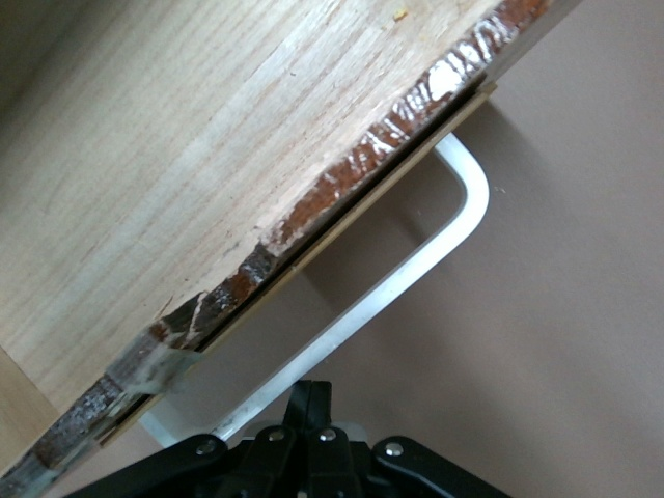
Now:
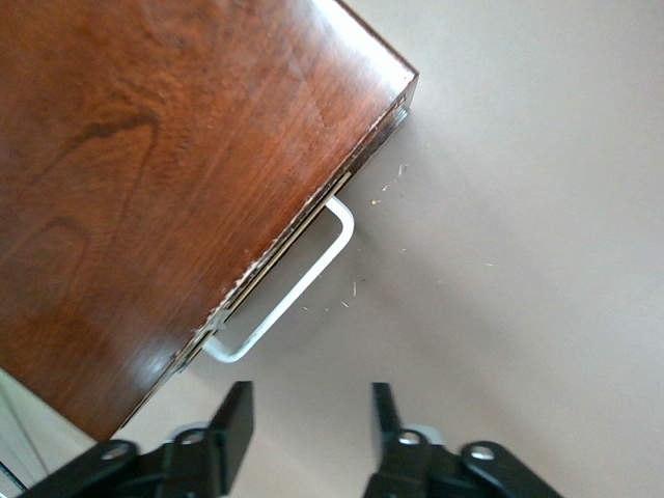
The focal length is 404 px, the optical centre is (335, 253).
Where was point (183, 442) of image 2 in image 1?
on the gripper
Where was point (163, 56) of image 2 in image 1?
out of view
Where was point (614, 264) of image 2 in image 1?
out of view
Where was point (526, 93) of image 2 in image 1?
out of view
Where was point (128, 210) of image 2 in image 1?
out of view
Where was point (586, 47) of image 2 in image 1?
out of view
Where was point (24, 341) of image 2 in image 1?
out of view
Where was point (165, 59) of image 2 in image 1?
out of view
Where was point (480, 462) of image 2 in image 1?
on the gripper
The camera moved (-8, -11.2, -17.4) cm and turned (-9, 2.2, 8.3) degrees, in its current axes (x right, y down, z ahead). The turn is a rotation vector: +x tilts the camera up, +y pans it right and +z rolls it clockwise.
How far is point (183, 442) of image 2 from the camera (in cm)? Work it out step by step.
Match in image 1: it moves with the camera, so can't triangulate
Depth by eye ~ 11.3 cm
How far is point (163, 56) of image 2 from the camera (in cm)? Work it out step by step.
Match in image 1: out of view, so can't triangulate
Depth by eye ~ 22.0 cm
